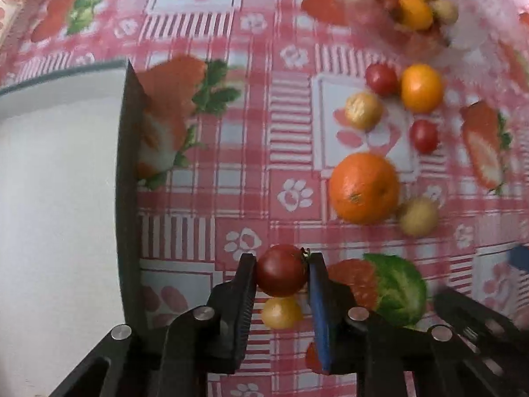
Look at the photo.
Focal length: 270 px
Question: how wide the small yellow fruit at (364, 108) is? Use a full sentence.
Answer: The physical width of the small yellow fruit at (364, 108) comes out to 2.4 cm.

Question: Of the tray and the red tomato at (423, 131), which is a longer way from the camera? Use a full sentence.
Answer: Looking at the tray and the red tomato at (423, 131), the one further back is the red tomato.

